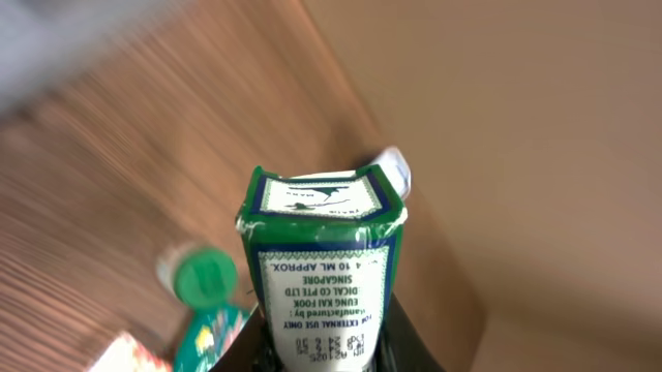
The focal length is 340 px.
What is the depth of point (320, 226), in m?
0.06
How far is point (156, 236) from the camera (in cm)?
40.9
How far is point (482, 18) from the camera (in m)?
0.41
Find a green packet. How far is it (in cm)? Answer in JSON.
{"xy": [321, 221], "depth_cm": 6.2}
